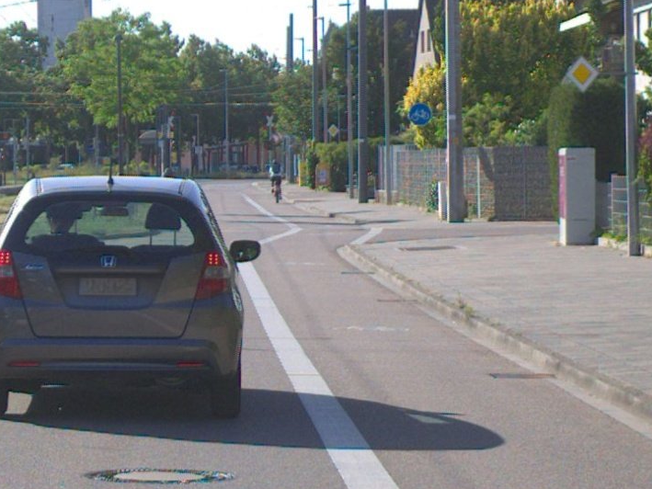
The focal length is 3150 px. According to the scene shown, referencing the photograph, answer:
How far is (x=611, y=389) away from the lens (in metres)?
22.9

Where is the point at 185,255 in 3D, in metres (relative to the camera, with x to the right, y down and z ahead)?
(-0.89, 0.07, 19.96)

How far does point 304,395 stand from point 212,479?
20.0 feet

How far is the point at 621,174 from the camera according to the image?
53837 mm

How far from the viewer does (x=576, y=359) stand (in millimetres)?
25597

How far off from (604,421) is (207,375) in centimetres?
304

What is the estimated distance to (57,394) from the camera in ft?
63.2

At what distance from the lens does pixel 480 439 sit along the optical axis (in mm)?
18709

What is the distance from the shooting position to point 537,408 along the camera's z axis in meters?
21.2

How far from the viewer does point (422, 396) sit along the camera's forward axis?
2237cm

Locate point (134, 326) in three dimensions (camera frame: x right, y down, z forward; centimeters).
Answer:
(-113, 48, 1860)

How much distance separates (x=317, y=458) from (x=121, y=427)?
7.41 ft

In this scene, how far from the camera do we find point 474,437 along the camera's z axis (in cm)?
1883

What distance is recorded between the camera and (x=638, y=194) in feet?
173

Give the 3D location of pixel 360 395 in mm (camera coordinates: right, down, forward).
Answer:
(243, 1067, 22423)
